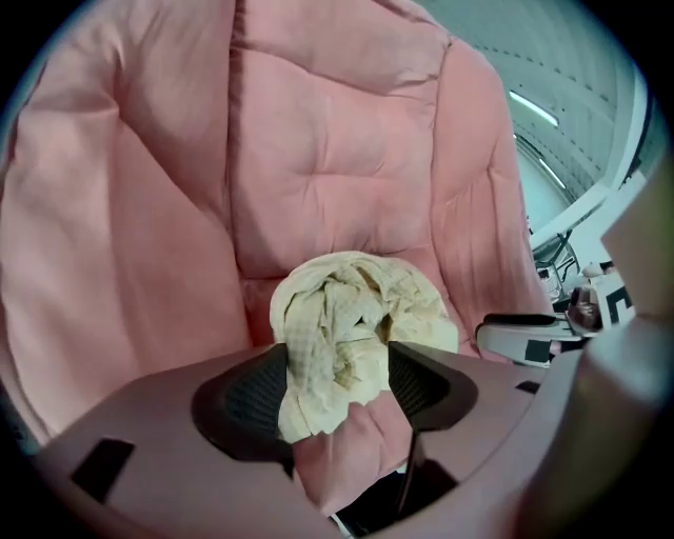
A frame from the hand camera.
**Work out whether the spot at pixel <214, 158> or the spot at pixel <313, 176> is the more distant one.
Options: the spot at pixel <313, 176> | the spot at pixel <214, 158>**
the spot at pixel <313, 176>

**If I'm looking through this camera, how far away is the spot at pixel <258, 227>?
Options: 3.9cm | 8.5cm | 40.3cm | 18.6cm**
18.6cm

**Checking: how far is the spot at pixel <435, 319> from my camera right now?
Options: 10.5cm | 19.2cm**
19.2cm

**Range to the spot at pixel <393, 187>?
Options: 26.3cm | 63.6cm | 16.9cm | 40.9cm**
26.3cm

**Estimate depth: the spot at pixel <477, 307>.
Options: 24.7cm | 45.7cm**
24.7cm

**For the log: distance between the spot at pixel <214, 158> and the spot at pixel <258, 227>?
Options: 9.4cm | 18.3cm | 4.9cm**
9.4cm

**Give me the direct distance from the spot at pixel <393, 187> to the spot at pixel <477, 307>.
Options: 28.3cm | 15.8cm | 50.6cm**
28.3cm

